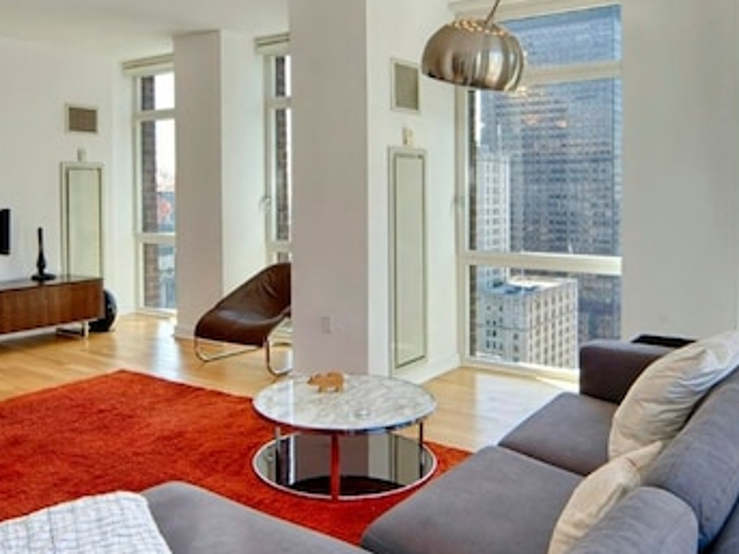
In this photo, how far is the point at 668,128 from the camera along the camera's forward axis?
4253 mm

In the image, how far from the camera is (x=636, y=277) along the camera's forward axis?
4.41 m

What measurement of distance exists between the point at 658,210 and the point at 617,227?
705mm

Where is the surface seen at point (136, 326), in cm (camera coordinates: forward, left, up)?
(718, 227, -48)

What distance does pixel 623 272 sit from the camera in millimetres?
4478

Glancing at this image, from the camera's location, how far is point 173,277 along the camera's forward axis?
7.59m

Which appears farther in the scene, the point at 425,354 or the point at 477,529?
the point at 425,354

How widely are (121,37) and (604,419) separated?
5.42 m

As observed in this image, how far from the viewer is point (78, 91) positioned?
275 inches

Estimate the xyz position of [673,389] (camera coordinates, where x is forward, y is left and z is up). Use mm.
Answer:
(2204, -885, -327)

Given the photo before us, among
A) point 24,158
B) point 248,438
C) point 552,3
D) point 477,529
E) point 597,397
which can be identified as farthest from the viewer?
point 24,158

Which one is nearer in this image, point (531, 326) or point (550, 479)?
point (550, 479)

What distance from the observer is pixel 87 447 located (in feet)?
12.3

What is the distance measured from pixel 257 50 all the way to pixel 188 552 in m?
5.57

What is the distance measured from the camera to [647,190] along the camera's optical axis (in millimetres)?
4337

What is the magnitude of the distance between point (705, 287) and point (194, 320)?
13.9 feet

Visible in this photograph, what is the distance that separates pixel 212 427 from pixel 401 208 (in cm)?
190

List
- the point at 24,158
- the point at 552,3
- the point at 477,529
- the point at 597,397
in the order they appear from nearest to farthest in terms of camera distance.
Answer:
the point at 477,529, the point at 597,397, the point at 552,3, the point at 24,158

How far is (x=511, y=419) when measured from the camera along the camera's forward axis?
429 centimetres

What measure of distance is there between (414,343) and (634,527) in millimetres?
3967

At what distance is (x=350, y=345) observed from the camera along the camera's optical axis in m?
4.82

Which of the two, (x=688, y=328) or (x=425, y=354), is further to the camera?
(x=425, y=354)

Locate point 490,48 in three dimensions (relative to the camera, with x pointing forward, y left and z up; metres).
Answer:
(2.62, -0.42, 0.80)
